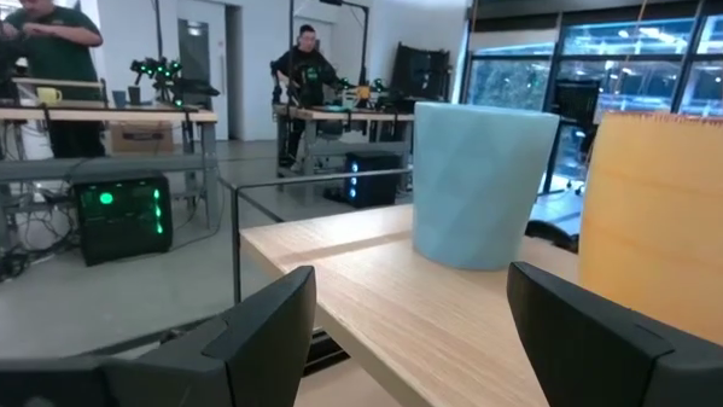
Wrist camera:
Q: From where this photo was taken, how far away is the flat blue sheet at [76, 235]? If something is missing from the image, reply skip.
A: skip
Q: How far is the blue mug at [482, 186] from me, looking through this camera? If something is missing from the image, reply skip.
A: 0.23m
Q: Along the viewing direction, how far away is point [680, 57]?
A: 3.63m
